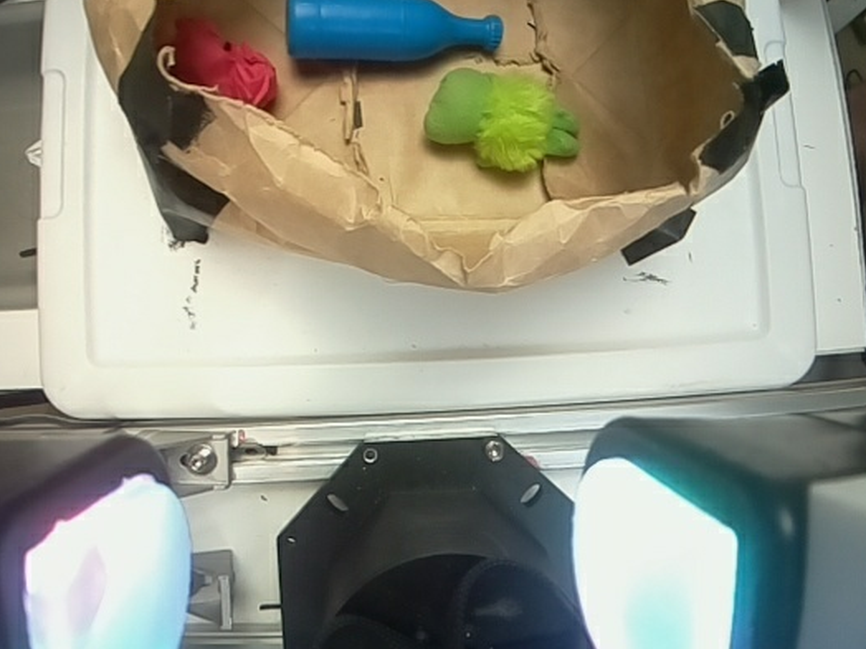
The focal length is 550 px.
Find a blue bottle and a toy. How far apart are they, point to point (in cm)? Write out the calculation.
Blue bottle: at (331, 22), depth ≈ 26.0 cm
Toy: at (508, 113), depth ≈ 25.6 cm
Offset across the image ≈ 9.5 cm
Depth offset = 26.0 − 25.6 = 0.4 cm
Straight-line distance = √(offset across the image² + depth offset²) = √(9.5² + 0.4²) = 9.5 cm
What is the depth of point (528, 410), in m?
0.276
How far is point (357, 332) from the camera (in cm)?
28.4
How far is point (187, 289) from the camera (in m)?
0.289
